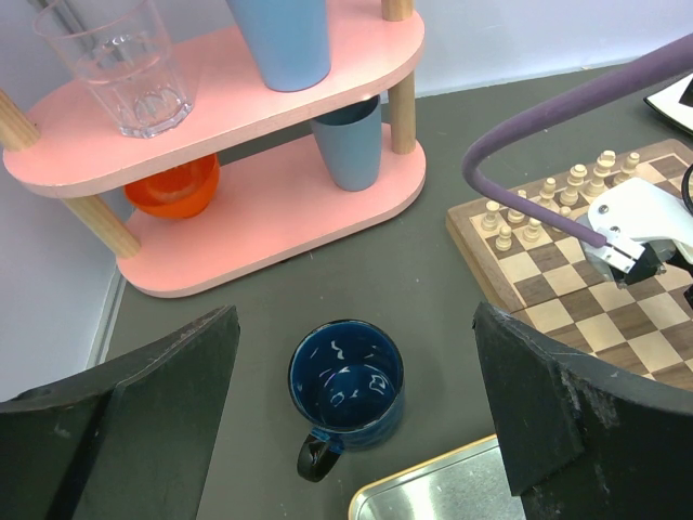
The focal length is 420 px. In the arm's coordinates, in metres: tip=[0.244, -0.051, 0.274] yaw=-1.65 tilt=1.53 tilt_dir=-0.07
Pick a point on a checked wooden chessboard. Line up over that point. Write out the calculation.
Checked wooden chessboard: at (636, 327)
Spot straight below the gripper: (397, 472)
Error right in the image: about 0.216 m
Error up in the image: about 0.104 m
Image right, in the arm's axes = (cos(yaw), sin(yaw)) = (cos(-1.65), sin(-1.65)) = (-0.079, -0.997)
Image up, in the arm's axes = (-sin(yaw), cos(yaw)) = (0.997, -0.079)
Move = error right * image right + error up * image up = 0.216 * (-0.079, -0.997) + 0.104 * (0.997, -0.079) = (0.087, -0.224) m
Goal = tip + move = (0.244, -0.051) + (0.087, -0.224) = (0.331, -0.275) m
Length of the move = sqrt(0.087^2 + (-0.224)^2) = 0.240 m
Lined up before the move (within 0.02 m)? 0.240 >= 0.02, so no
